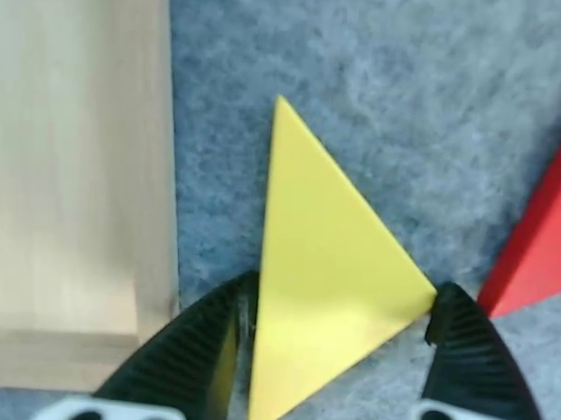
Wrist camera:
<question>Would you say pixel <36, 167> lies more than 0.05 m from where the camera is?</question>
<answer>yes</answer>
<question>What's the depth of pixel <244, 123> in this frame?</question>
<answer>0.104 m</answer>
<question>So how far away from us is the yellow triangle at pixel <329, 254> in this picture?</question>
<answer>0.106 m</answer>
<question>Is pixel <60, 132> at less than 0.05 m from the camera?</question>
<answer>no</answer>
